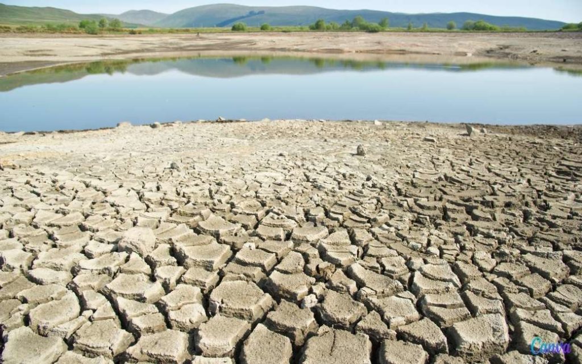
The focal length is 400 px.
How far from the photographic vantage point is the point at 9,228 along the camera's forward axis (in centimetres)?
344

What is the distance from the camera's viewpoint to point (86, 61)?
74.7 feet

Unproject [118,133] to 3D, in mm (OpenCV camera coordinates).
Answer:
(-3490, -983, 8125)

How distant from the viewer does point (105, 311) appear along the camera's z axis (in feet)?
8.17

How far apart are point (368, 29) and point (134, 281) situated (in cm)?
6115

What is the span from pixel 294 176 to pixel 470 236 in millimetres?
2033

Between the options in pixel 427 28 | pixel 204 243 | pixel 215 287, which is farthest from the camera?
pixel 427 28

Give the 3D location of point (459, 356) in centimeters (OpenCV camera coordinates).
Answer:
(92, 96, 220)

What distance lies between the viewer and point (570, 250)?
125 inches

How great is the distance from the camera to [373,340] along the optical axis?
231cm

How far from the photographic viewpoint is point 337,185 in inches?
174

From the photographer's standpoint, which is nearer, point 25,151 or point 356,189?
point 356,189

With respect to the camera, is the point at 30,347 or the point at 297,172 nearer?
the point at 30,347

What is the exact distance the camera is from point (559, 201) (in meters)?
4.10

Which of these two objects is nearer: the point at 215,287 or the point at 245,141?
the point at 215,287

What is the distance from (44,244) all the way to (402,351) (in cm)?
279

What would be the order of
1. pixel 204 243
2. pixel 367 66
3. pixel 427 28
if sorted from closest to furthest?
1. pixel 204 243
2. pixel 367 66
3. pixel 427 28

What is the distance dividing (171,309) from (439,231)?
2.27m

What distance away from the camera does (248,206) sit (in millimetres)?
3889

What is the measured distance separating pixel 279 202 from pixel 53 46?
93.4 feet

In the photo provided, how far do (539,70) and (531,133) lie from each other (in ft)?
52.4

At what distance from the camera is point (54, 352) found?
2.22 m

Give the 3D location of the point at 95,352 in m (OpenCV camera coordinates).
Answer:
(-1.08, 0.95, 2.22)
